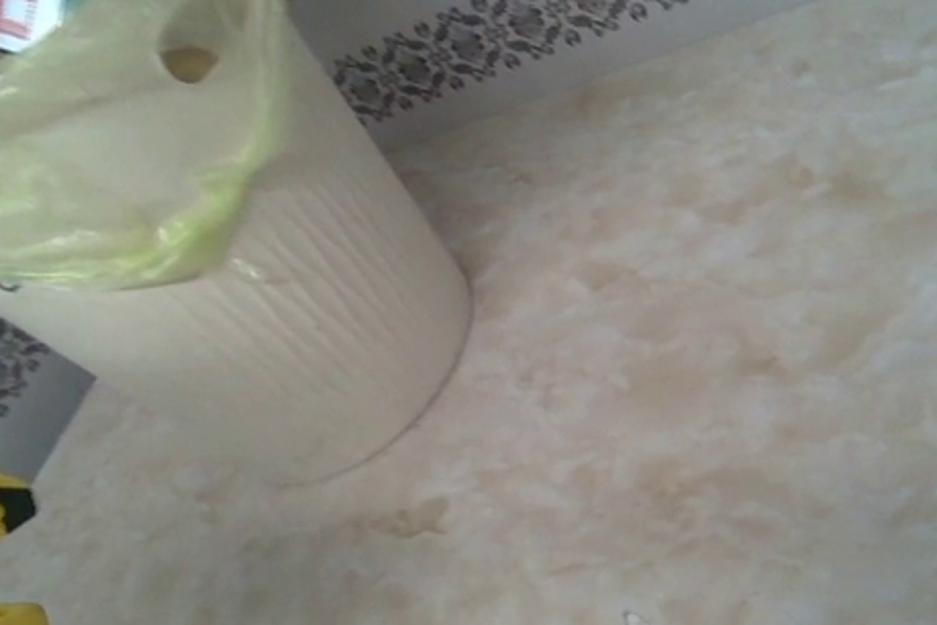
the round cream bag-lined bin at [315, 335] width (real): 12 inches.
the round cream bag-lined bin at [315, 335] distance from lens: 18 inches.
